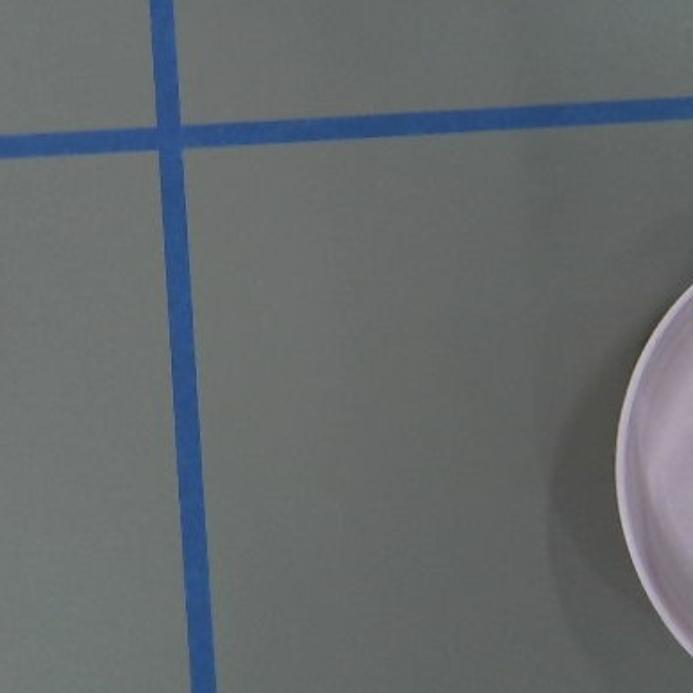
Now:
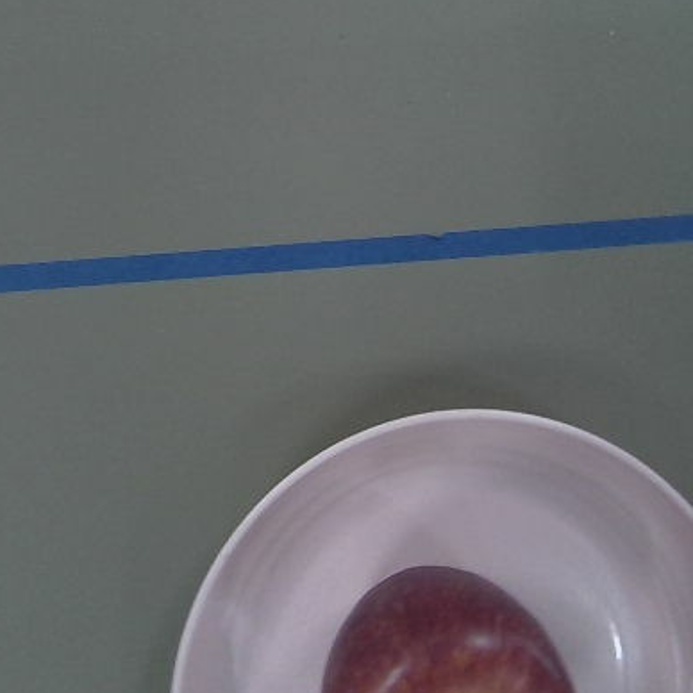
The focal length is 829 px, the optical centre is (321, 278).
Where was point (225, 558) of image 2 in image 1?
[652, 346]
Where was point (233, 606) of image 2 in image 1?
[641, 395]
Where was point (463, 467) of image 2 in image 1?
out of view
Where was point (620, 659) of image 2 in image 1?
out of view
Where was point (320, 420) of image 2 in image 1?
[689, 248]
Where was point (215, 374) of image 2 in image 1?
[600, 210]
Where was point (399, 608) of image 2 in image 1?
out of view
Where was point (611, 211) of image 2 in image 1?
out of view
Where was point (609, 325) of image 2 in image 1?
out of view
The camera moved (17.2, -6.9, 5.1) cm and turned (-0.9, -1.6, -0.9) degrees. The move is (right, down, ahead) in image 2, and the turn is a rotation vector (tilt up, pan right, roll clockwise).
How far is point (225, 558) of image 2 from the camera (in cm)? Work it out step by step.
Same point in image 1: (652, 346)
Lens distortion: small
Corrected for the turn = (652, 346) rotated by (0.9, 1.6, 0.9) degrees = (678, 339)
Shift in x = 678 - 225 = 453 px
Pixels from centre = 678 - 321 = 357 px
Depth = (focal length * move right - pixels from centre * move ahead) / shift = (829 * 17.2 - 357 * 5.1) / 453 = (14258.8 - 1820.7) / 453 = 12438.1 / 453 = 27.5 cm
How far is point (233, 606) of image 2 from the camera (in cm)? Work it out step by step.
Same point in image 1: (641, 395)
Lens distortion: small
Corrected for the turn = (641, 395) rotated by (0.9, 1.6, 0.9) degrees = (665, 388)
Shift in x = 665 - 233 = 432 px
Pixels from centre = 665 - 321 = 344 px
Depth = (focal length * move right - pixels from centre * move ahead) / shift = (829 * 17.2 - 344 * 5.1) / 432 = (14258.8 - 1754.4) / 432 = 12504.4 / 432 = 28.9 cm
